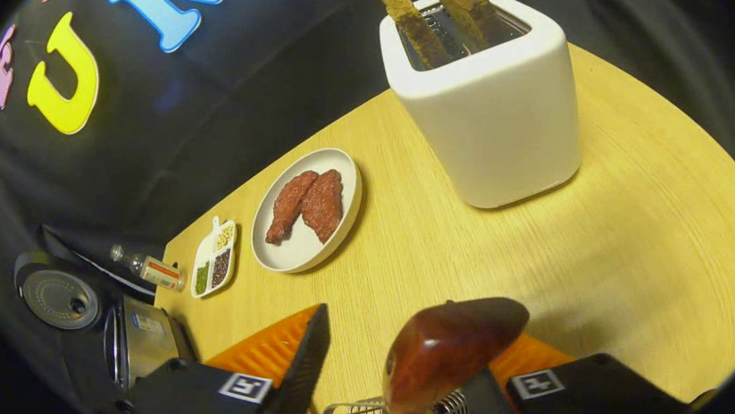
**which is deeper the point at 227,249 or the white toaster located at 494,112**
point at 227,249

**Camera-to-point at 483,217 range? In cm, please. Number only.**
24.6

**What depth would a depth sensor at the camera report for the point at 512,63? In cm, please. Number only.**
11.6

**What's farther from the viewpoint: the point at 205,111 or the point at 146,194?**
point at 146,194

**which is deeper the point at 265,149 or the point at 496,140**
point at 265,149

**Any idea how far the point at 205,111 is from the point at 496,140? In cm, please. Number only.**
57.3

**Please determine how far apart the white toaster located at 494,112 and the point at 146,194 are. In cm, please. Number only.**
82.2

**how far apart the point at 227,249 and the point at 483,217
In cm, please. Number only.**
43.6

